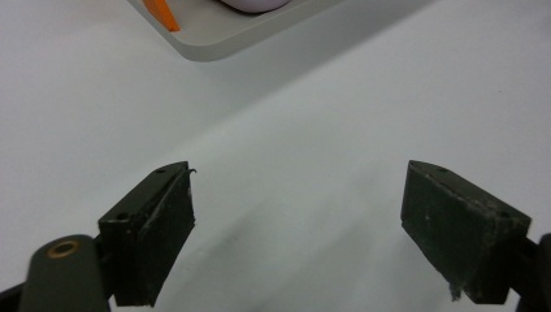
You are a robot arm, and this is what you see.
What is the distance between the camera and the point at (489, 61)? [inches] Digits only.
7.1
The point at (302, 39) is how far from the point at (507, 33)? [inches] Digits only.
5.7
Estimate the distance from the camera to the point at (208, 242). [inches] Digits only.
4.6
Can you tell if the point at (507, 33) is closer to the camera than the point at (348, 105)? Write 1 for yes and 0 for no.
0
